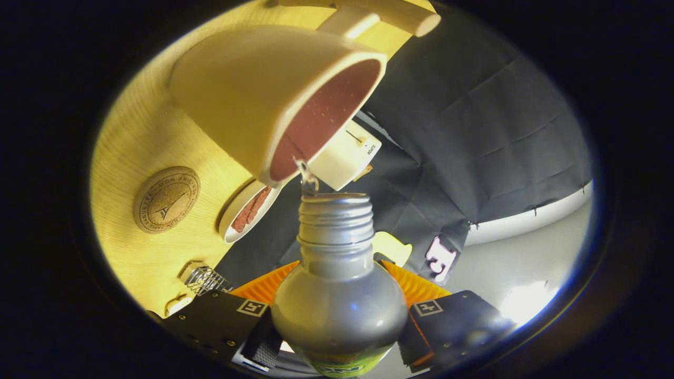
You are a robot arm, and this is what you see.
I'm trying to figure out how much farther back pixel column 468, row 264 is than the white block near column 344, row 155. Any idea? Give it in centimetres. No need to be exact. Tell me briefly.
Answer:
Just about 113 centimetres.
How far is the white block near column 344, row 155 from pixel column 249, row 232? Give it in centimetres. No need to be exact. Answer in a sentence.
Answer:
That's roughly 47 centimetres.
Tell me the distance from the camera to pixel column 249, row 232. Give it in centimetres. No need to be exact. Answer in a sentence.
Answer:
It's about 56 centimetres away.
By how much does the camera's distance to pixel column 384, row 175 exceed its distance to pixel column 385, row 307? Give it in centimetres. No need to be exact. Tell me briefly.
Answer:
Roughly 78 centimetres.
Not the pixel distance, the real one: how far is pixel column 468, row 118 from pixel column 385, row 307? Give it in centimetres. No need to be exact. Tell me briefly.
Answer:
81 centimetres
